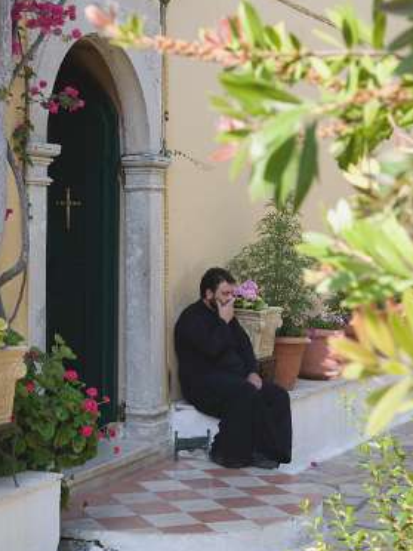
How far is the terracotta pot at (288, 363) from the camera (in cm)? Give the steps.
Edge pixels: (297, 337), (287, 391)
Physical size ≈ 38.2 cm
Size in pixels = sqrt((297 - 287)^2 + (391 - 337)^2) = 55 px
Focal length ≈ 1110 px
Distance = focal length * physical size / size in pixels = 1110 * 38.2 / 55 = 770.9 cm
